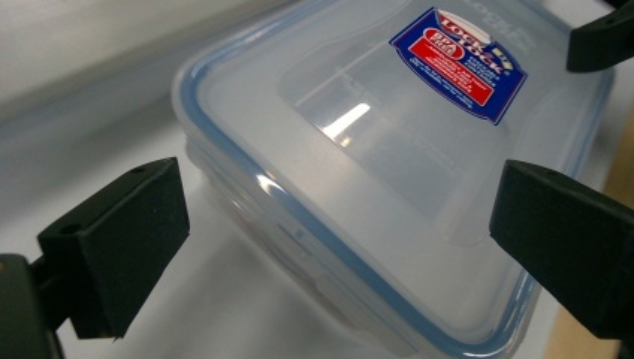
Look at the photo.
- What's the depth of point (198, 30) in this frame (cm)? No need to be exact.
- Maybe 18 centimetres.
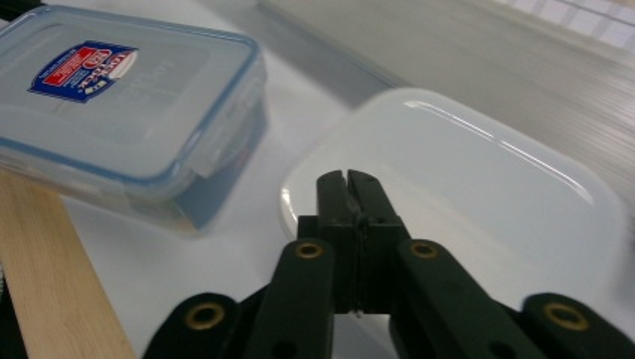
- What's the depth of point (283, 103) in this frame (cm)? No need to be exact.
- Maybe 27 centimetres.
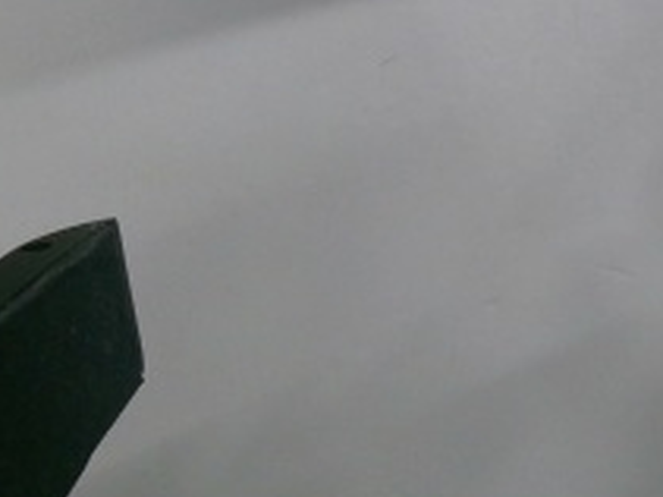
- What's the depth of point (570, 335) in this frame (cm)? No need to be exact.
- Maybe 13 centimetres.
